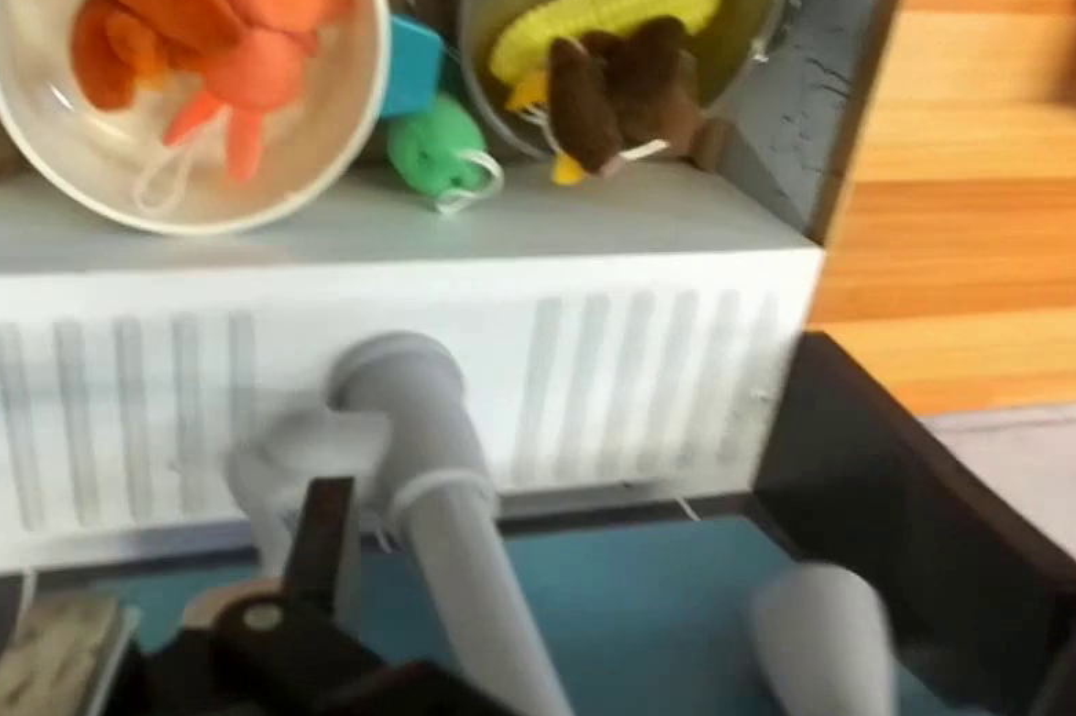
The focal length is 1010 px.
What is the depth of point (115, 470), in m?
0.35
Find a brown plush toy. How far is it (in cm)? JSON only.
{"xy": [156, 22], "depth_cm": 31.8}
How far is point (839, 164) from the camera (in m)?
0.37
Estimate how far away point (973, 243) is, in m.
0.40
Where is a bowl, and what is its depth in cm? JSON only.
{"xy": [88, 146], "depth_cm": 33.9}
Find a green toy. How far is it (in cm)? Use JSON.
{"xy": [437, 149], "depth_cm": 36.5}
